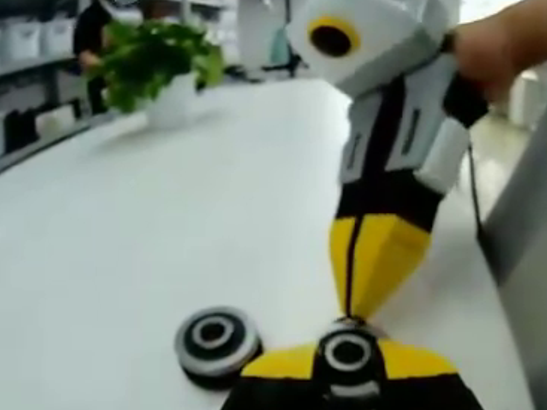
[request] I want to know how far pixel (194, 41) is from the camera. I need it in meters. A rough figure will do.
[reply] 0.67 m.
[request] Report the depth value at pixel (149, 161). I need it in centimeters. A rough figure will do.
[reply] 51 cm.
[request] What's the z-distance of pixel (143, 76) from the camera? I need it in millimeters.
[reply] 659 mm.
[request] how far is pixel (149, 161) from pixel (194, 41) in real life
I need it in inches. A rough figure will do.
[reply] 14 in.
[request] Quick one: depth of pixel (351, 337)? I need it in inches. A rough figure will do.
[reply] 5 in.
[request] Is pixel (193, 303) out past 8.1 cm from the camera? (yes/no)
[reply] Yes.
